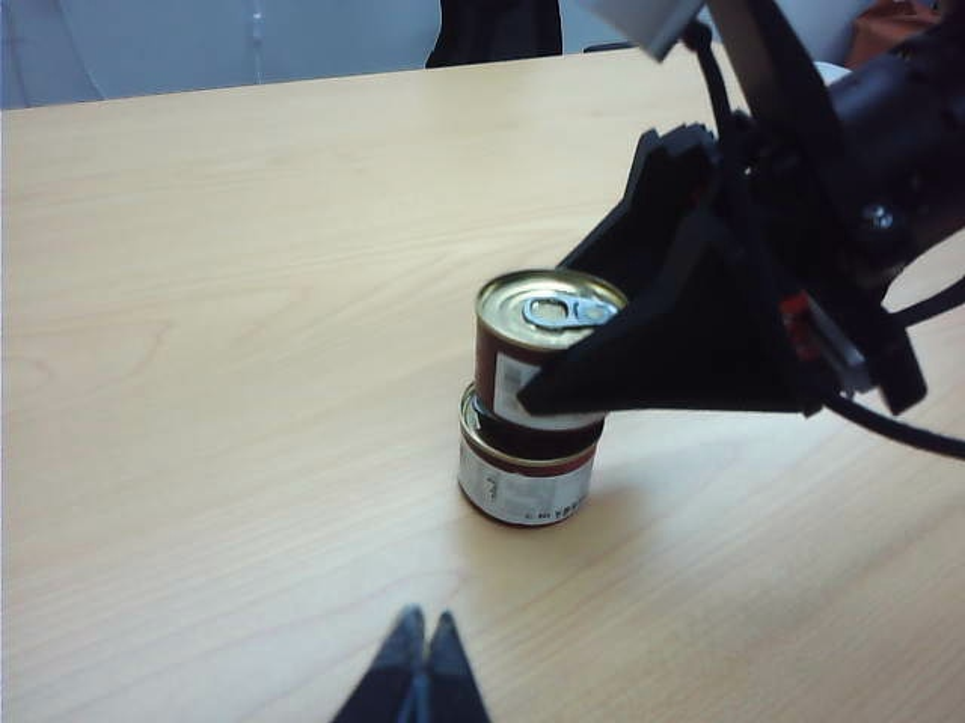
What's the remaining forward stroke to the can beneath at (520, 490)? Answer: 12.8 cm
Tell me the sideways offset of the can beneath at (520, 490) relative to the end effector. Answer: 1.7 cm to the right
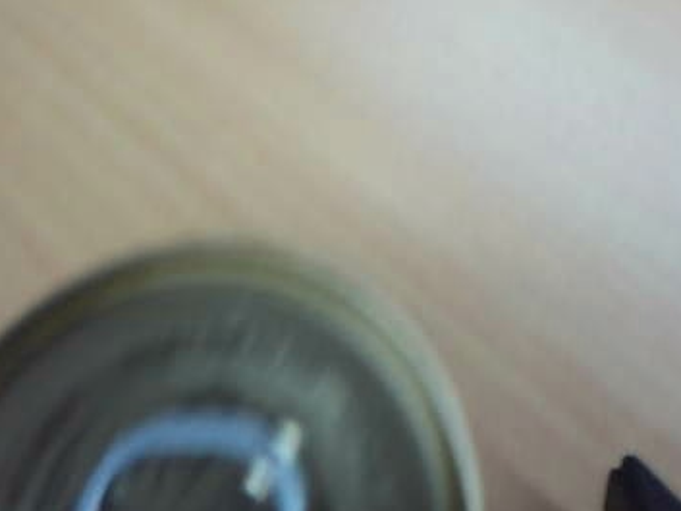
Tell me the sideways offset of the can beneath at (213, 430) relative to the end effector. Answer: 0.7 cm to the left
